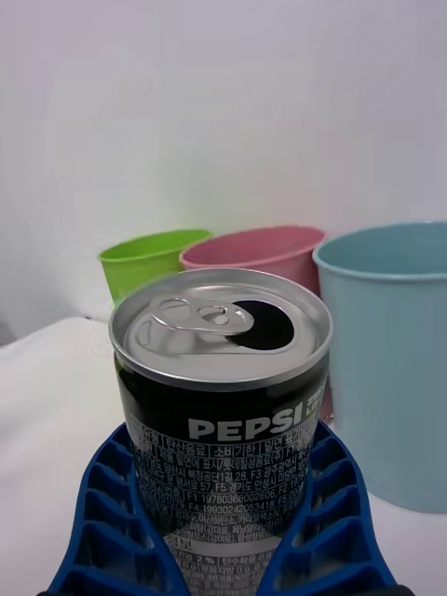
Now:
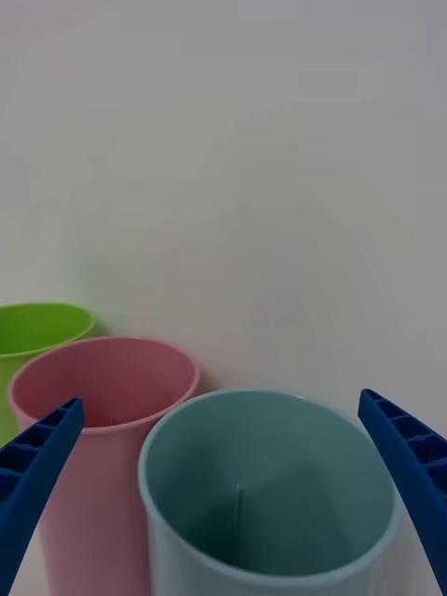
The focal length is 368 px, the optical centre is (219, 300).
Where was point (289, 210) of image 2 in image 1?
[383, 62]
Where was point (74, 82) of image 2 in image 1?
[157, 22]
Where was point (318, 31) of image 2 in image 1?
out of view
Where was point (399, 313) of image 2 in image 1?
out of view
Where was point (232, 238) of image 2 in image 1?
[331, 108]
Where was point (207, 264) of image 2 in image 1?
[309, 140]
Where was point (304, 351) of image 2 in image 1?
[414, 185]
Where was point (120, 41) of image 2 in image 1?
out of view
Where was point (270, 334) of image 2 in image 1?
[379, 183]
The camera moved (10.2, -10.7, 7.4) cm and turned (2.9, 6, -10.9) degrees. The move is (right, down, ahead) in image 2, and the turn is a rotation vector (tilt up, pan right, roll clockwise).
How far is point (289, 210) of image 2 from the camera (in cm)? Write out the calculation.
Same point in image 1: (383, 62)
Lens distortion: too large to triangulate
Depth ~ 30.0 cm
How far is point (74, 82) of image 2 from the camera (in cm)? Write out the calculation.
Same point in image 1: (157, 22)
Lens distortion: too large to triangulate
Depth ~ 40.8 cm
